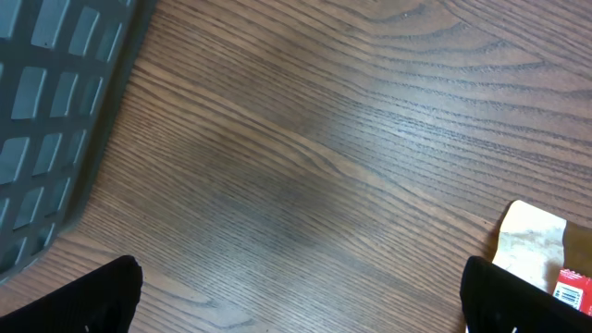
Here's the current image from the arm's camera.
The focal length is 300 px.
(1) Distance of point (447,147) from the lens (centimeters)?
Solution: around 22.6 centimeters
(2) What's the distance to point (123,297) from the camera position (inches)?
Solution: around 3.3 inches
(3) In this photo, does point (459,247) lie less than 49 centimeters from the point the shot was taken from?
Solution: yes
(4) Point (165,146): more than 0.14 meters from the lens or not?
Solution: yes
